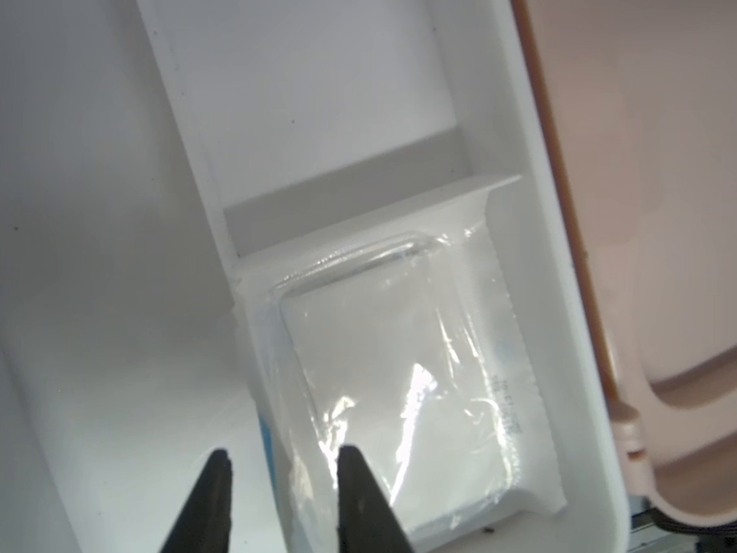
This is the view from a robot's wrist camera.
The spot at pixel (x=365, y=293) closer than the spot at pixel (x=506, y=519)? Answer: yes
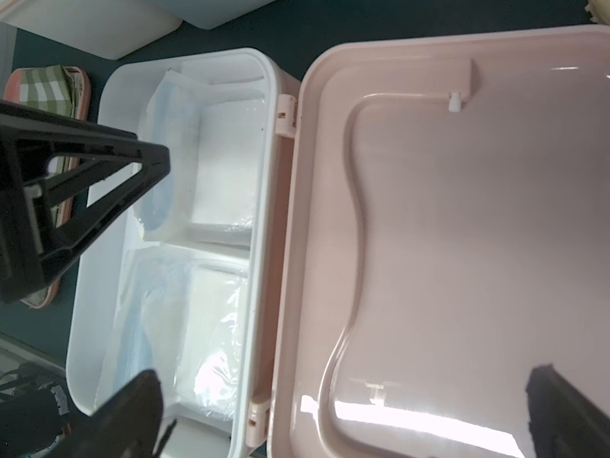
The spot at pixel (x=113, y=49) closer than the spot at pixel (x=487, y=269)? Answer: no
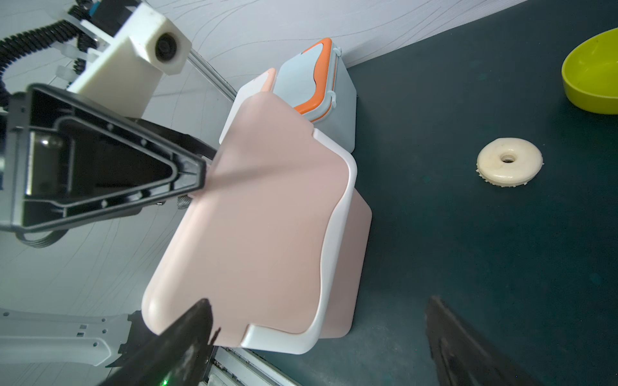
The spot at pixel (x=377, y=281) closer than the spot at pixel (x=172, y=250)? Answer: no
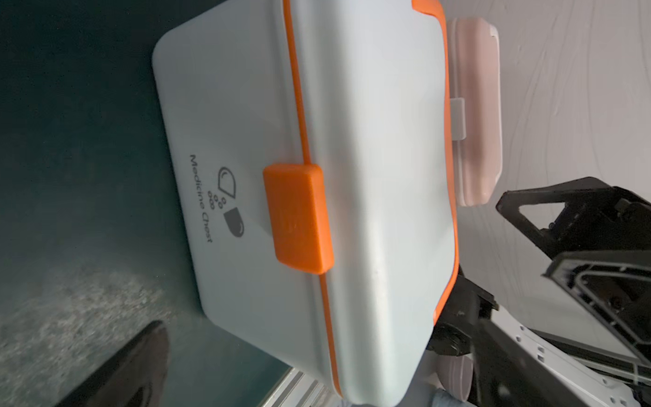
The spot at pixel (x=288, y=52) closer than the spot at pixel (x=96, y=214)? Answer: yes
